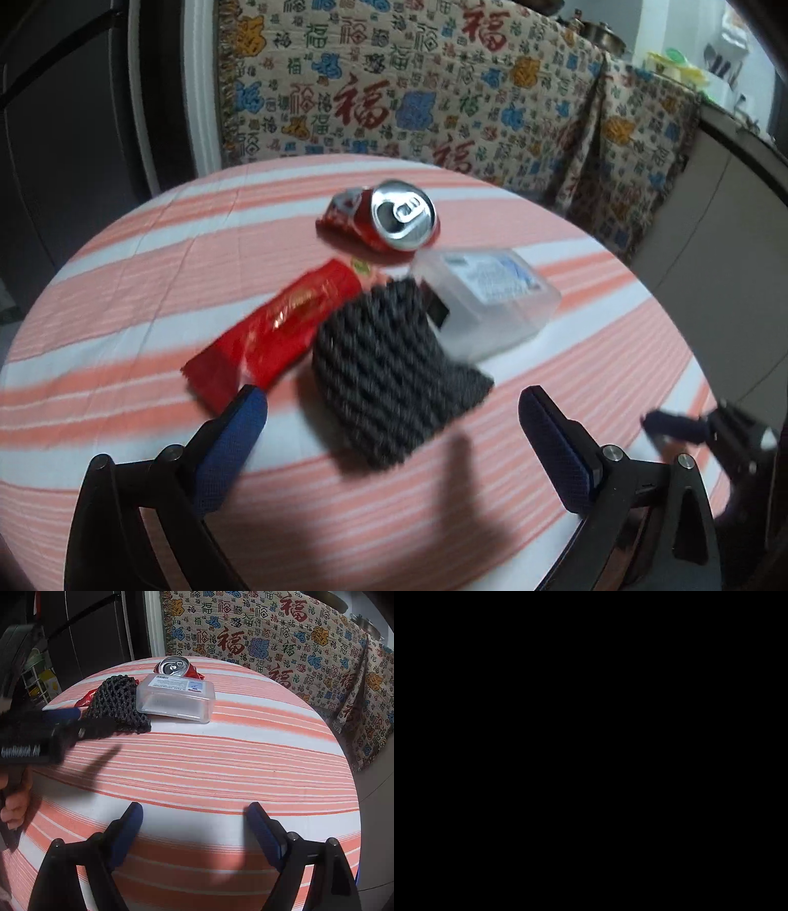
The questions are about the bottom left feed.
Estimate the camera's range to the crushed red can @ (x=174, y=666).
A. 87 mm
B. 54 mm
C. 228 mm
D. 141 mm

C

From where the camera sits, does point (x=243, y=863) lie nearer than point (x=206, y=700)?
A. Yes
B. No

A

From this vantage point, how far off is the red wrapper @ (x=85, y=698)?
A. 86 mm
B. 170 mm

B

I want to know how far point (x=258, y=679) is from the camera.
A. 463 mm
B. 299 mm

B

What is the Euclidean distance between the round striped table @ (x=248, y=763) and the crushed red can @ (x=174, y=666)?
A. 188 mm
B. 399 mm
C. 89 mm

A

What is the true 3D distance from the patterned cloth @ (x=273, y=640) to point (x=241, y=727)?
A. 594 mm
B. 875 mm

A

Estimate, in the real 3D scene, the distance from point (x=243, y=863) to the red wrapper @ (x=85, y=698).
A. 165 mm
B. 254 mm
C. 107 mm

B

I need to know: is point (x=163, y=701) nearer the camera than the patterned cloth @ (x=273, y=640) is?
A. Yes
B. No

A

